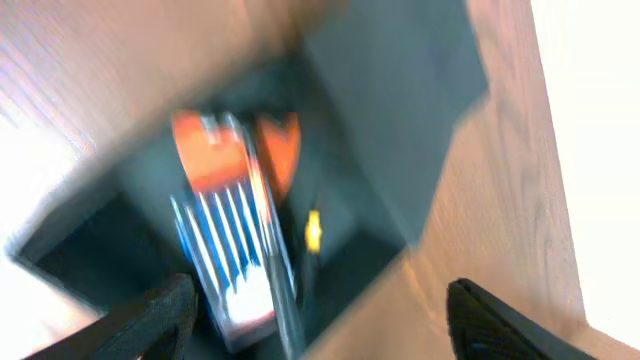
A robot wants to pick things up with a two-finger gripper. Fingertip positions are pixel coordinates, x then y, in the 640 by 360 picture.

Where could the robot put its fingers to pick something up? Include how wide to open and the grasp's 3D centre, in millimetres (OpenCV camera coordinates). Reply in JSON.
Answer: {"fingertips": [[57, 312], [106, 225]], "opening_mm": 58, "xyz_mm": [-143, 52, 191]}

